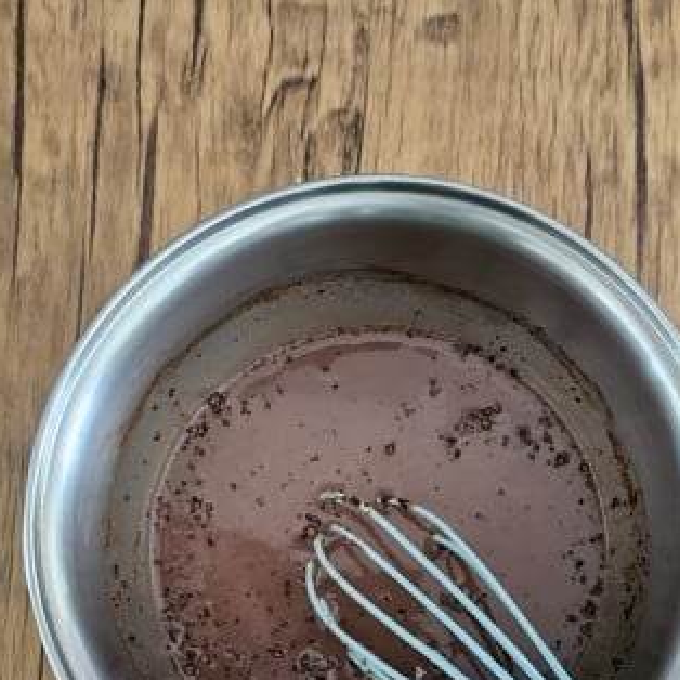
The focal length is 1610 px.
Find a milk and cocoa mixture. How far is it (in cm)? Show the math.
Pixel: (369, 455)
Opposite edges: (178, 668), (533, 395)
Size in pixels = √((533 − 178)² + (668 − 395)²) = 448 px
Actual size ≈ 11.2 cm
Depth = focal length × actual size ÷ size in pixels = 1610 × 11.2 ÷ 448 = 40.2 cm
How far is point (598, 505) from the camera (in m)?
0.400
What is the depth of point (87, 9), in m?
0.438
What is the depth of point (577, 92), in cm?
43.7
